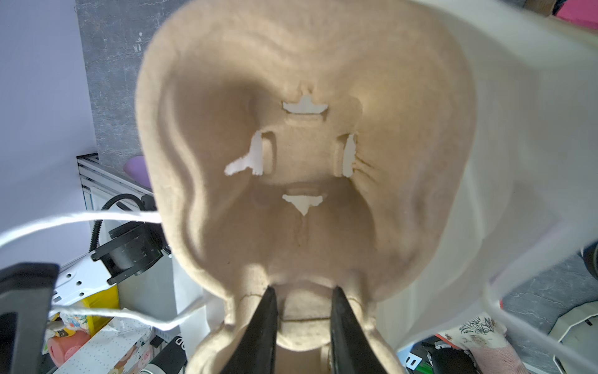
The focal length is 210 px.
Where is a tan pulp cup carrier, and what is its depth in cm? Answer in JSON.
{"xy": [237, 57], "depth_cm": 6.1}
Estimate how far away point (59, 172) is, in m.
0.527
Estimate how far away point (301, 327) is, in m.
0.088
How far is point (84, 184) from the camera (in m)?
0.570
